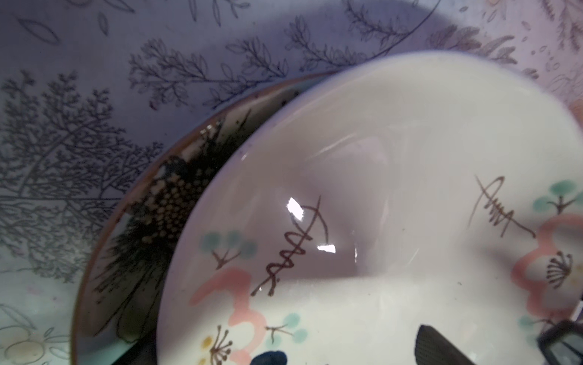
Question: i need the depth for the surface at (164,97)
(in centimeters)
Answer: It's about 8.6 cm away.

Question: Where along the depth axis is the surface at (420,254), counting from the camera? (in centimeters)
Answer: Maybe 12.0 cm.

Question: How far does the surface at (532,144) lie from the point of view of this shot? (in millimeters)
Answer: Looks like 101 mm.

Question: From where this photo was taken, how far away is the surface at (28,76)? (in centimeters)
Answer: The surface at (28,76) sits about 7.2 cm away.

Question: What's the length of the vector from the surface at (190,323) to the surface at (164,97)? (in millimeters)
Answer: Looks like 71 mm.

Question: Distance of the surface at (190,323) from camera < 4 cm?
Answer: No.

